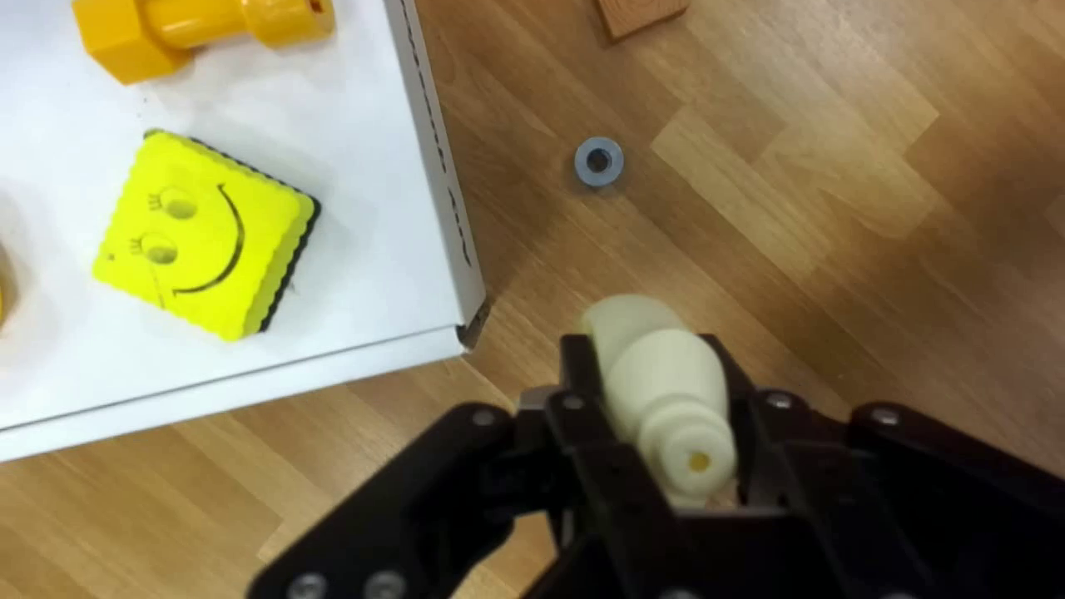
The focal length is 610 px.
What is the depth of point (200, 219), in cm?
18.3
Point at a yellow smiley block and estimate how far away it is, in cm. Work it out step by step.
Position in the image: (207, 234)
Endpoints: (168, 311), (238, 163)
Apparent size = √((238 − 168)² + (311 − 163)²) = 164 px
Real size ≈ 5.0 cm
Depth = focal length × real size / apparent size = 610 × 5.0 / 164 = 18.6 cm
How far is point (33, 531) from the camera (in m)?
0.33
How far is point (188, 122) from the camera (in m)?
0.20
